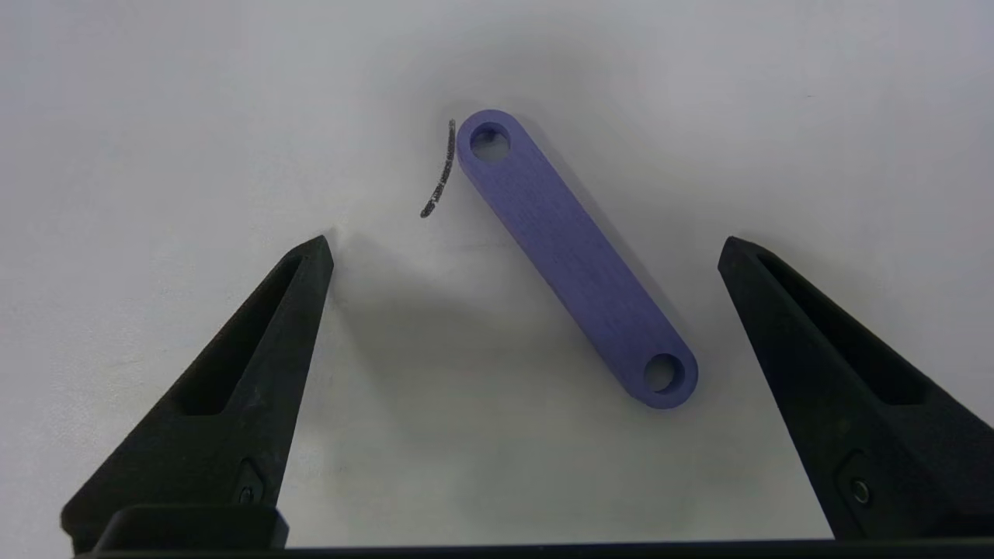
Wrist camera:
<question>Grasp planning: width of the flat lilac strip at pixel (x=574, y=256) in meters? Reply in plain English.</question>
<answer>Around 0.018 m, I'd say.</answer>
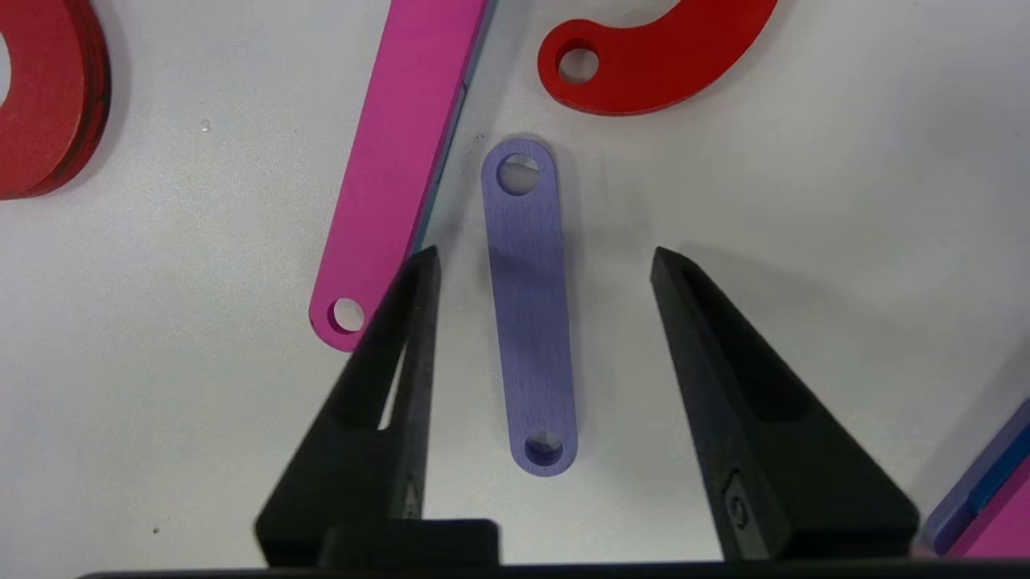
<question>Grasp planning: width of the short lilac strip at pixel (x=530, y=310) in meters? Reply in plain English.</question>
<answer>Around 0.019 m, I'd say.</answer>
